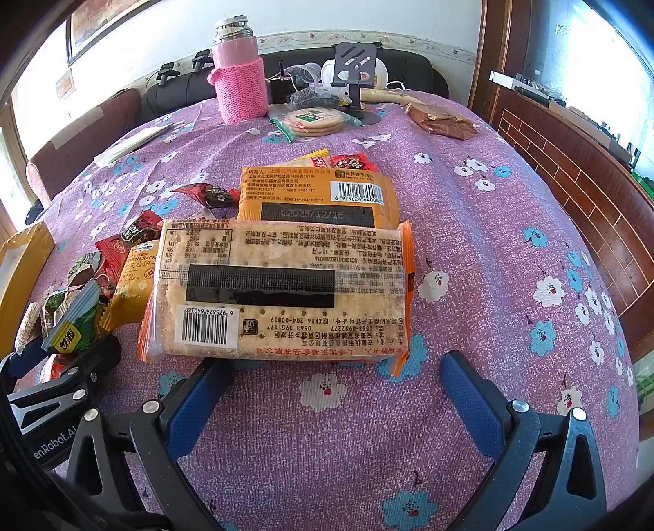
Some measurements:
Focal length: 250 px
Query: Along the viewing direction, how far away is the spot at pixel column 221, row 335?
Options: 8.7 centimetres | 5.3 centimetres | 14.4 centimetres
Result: 8.7 centimetres
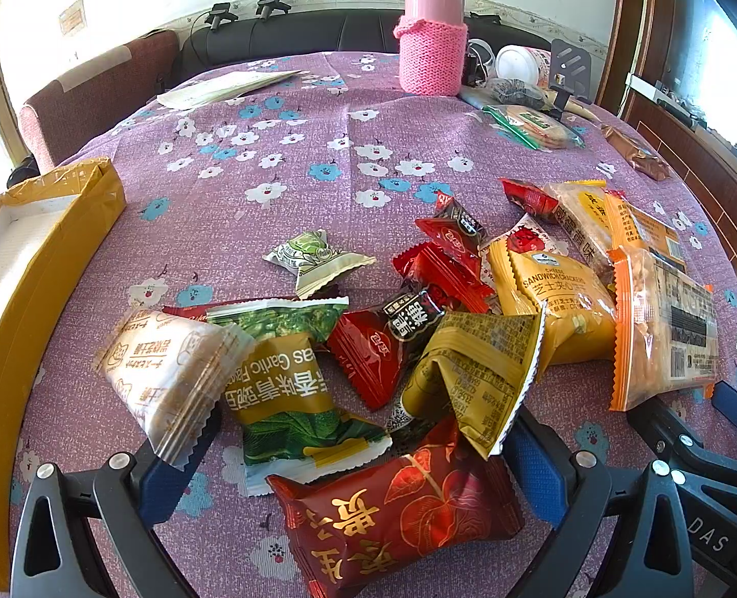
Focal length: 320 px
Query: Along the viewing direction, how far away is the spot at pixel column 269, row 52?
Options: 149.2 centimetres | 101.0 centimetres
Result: 101.0 centimetres
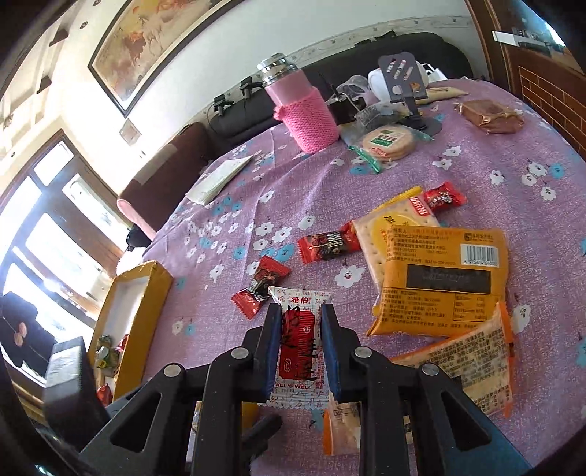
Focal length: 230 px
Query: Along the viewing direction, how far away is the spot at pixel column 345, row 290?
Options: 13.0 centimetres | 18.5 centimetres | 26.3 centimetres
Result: 18.5 centimetres
